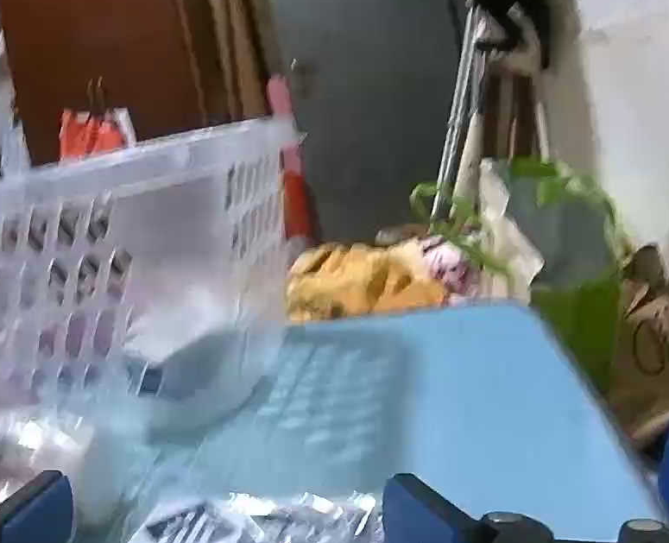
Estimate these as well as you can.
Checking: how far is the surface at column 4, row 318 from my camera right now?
That's 28.1 cm.
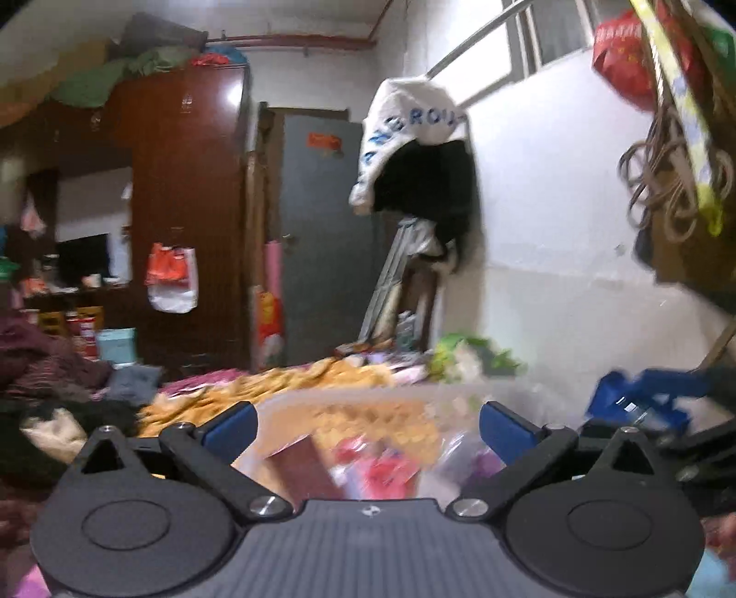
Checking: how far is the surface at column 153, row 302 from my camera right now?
That's 200.1 cm.
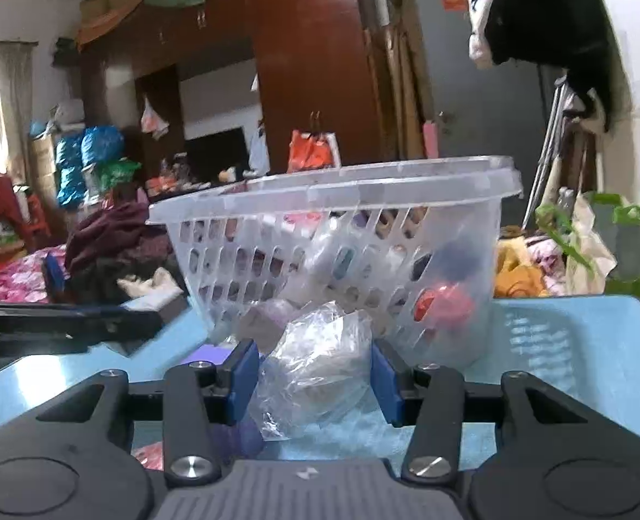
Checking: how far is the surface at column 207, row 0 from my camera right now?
That's 244.8 cm.
